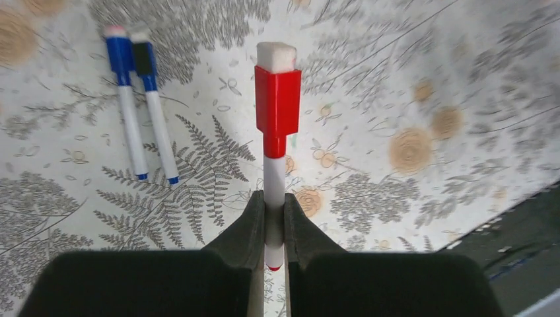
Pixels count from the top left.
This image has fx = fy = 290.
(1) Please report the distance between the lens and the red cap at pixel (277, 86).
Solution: 0.094 m
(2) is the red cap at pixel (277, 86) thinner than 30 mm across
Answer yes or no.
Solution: Yes
